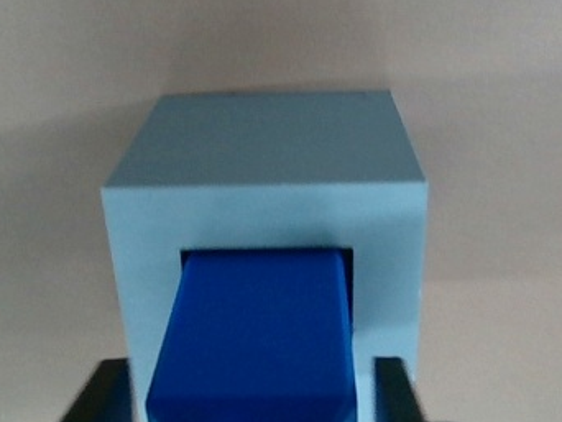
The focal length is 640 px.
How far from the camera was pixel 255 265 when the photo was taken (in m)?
0.177

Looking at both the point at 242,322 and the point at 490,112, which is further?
the point at 490,112

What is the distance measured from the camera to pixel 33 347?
30.5 cm

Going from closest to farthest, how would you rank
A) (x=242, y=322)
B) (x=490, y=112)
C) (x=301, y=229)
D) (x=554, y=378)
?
1. (x=242, y=322)
2. (x=301, y=229)
3. (x=490, y=112)
4. (x=554, y=378)

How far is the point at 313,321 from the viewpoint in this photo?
0.156 meters

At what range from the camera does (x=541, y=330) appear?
0.950 feet

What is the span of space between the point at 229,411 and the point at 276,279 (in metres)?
0.045

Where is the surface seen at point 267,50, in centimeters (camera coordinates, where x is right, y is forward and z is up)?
(-0.5, 23.3, 6.0)

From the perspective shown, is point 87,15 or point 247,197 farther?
point 87,15

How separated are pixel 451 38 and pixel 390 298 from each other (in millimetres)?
103

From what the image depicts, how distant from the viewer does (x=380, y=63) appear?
23.3 cm

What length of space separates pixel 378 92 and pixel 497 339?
13.3 cm

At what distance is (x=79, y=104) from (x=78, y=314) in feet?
0.334

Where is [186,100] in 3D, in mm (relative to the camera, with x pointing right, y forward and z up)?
(-36, 238, 42)

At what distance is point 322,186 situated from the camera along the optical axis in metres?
0.171

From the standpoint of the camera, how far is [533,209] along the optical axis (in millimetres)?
260

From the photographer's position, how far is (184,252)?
7.20 inches

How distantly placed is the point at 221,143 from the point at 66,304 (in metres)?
0.136

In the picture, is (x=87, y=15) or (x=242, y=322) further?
(x=87, y=15)

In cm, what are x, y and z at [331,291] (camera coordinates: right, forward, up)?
(1.3, 16.6, -2.1)

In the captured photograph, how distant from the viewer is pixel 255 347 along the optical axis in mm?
149

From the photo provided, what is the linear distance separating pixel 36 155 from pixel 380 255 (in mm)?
153

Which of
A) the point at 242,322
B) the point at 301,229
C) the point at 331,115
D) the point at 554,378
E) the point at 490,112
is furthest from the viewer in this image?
the point at 554,378
